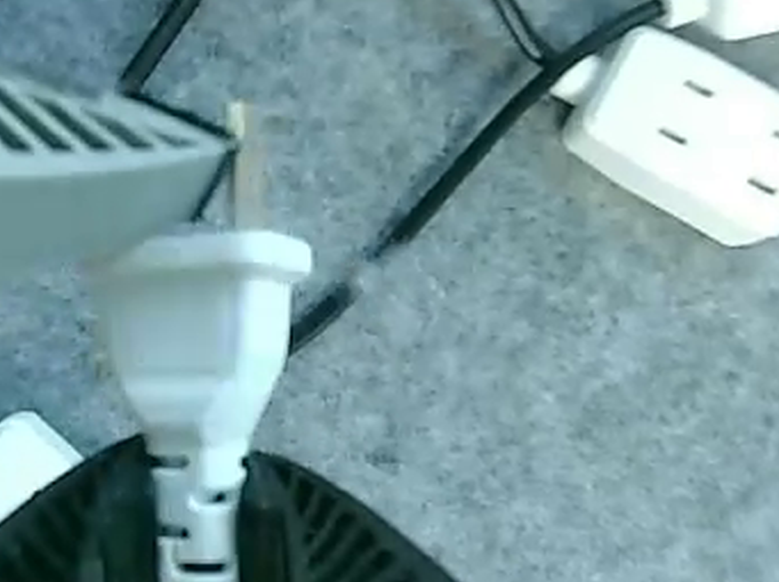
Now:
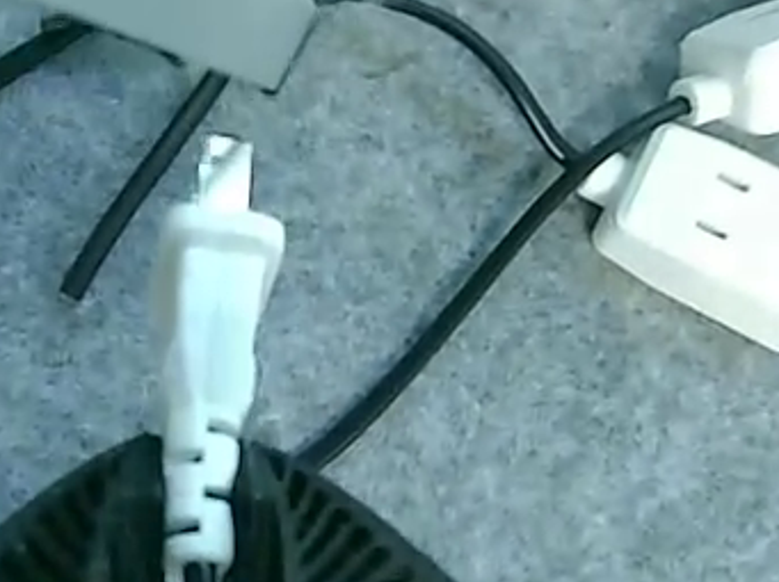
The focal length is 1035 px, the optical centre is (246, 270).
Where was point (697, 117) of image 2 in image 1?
[671, 20]
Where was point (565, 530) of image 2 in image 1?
[516, 406]
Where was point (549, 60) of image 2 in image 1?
out of view
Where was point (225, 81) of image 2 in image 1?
out of view
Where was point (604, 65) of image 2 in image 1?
out of view
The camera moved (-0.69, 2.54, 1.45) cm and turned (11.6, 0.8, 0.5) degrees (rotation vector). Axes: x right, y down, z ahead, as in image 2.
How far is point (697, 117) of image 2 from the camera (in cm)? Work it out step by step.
Same point in image 1: (671, 20)
Lens distortion: small
With the camera's turn undone = (671, 20) rotated by (-11.6, -0.8, -0.5) degrees = (642, 232)
Disparity in y = 232 - 117 = 115 px
Pixels from centre = 232 - 270 = -38 px
Depth = (focal length · move down - pixels from centre · move ahead) / disparity = (1035 · 2.54 - (-38) · 1.45) / 115 = (2628.9 - (-55.1)) / 115 = 2684 / 115 = 23.3 cm
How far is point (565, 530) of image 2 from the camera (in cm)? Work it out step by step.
Same point in image 1: (516, 406)
Lens distortion: small
With the camera's turn undone = (516, 406) rotated by (-11.6, -0.8, -0.5) degrees = (516, 625)
Disparity in y = 625 - 530 = 95 px
Pixels from centre = 625 - 270 = 355 px
Depth = (focal length · move down - pixels from centre · move ahead) / disparity = (1035 · 2.54 - 355 · 1.45) / 95 = (2628.9 - 514.75) / 95 = 2114.15 / 95 = 22.3 cm
